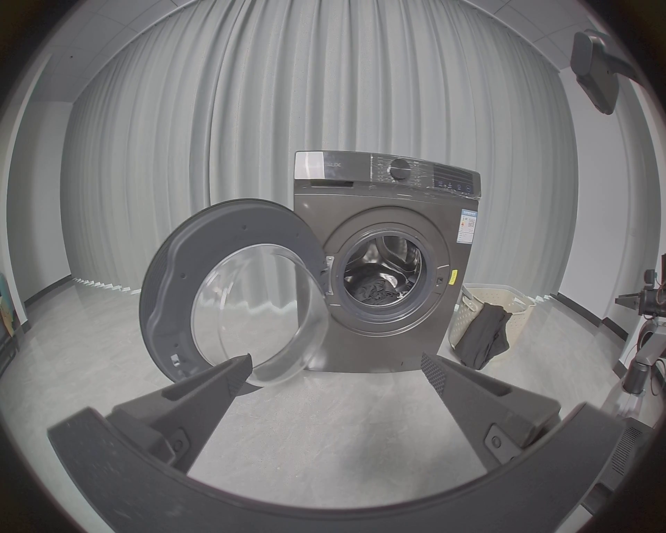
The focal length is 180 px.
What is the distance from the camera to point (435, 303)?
610 millimetres

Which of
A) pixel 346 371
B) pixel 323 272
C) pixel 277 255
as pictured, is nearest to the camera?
pixel 277 255

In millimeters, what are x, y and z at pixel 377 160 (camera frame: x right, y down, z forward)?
(129, -303, 466)

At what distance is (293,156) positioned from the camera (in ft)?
3.053

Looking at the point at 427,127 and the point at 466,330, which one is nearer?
the point at 466,330

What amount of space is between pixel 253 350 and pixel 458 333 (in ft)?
3.248

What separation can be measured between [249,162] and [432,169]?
0.973m

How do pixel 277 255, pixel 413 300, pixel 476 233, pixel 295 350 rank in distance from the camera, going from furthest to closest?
pixel 476 233 > pixel 413 300 > pixel 295 350 > pixel 277 255

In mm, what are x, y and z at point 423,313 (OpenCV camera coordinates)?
(340, 179, 626)

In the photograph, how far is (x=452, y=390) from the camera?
0.217ft

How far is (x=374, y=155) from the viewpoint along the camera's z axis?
1.523 feet

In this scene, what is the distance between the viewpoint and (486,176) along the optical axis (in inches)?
36.33

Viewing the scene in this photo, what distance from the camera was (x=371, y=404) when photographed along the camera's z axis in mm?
598

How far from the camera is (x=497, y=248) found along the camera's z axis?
1087mm

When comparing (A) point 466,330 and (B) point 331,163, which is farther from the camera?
(A) point 466,330

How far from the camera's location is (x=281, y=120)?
33.44 inches

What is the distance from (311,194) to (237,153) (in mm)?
788

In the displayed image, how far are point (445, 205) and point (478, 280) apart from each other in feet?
3.617

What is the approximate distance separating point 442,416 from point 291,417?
1.913ft

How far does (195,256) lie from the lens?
0.803 feet

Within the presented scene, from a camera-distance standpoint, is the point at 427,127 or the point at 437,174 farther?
the point at 427,127

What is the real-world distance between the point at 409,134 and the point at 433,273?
84.9cm

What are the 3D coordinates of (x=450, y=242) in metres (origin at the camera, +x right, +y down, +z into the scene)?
(0.389, -0.080, 0.533)
